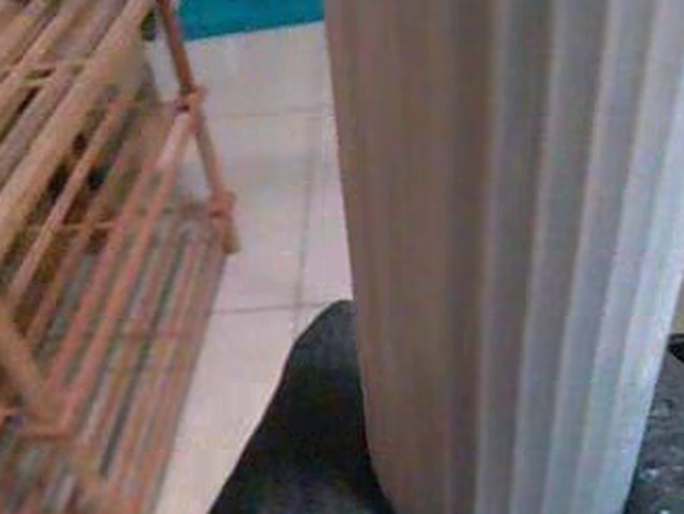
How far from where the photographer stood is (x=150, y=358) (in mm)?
1082

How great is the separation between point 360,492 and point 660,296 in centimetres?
2.7

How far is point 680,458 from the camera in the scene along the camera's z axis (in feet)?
0.205

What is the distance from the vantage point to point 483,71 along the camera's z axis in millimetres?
52

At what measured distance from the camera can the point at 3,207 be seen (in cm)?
64.1

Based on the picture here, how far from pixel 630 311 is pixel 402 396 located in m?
0.016

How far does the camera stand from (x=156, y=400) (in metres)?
1.047

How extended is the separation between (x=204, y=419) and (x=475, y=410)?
1.009 meters

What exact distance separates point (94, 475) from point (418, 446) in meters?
0.765

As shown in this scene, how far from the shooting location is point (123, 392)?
41.55 inches

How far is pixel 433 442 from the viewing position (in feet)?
0.193

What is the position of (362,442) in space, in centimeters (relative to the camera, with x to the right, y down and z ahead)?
(0.2, 1.5, 6.9)

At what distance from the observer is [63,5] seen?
915 mm

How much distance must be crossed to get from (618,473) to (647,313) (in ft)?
0.044

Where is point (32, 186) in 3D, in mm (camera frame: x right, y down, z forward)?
(-240, -55, 680)

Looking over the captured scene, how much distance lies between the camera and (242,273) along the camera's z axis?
4.006 feet

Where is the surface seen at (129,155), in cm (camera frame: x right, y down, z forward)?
(-24.8, -12.0, 102.4)
